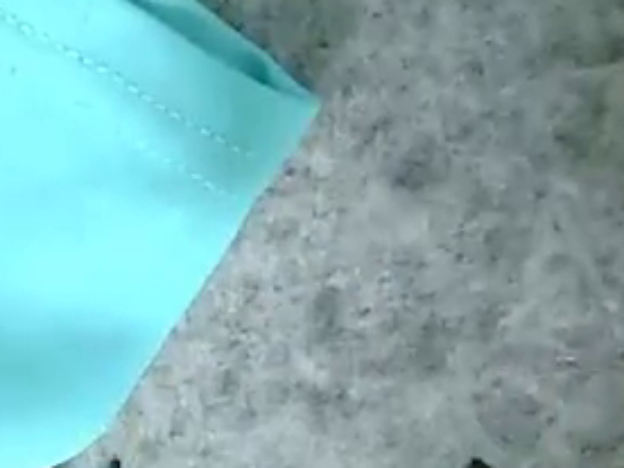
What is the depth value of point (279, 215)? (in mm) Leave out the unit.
167
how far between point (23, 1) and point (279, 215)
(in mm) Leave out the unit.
52
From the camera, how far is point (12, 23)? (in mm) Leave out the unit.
142
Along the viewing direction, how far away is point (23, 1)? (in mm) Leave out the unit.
141
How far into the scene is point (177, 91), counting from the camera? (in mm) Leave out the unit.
147
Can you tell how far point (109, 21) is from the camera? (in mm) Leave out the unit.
143
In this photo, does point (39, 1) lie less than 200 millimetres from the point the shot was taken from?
yep
